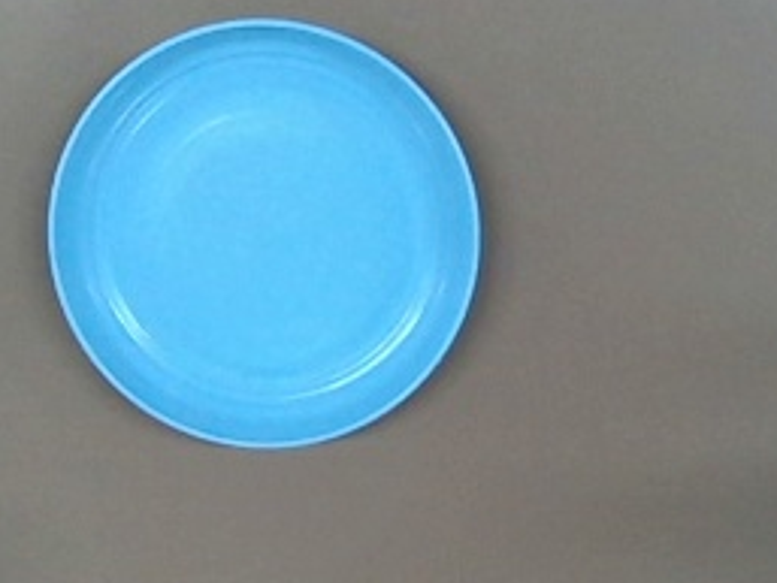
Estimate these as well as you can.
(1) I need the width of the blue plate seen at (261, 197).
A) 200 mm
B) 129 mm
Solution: A
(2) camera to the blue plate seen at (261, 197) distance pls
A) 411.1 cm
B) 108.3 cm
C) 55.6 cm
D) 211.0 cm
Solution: C
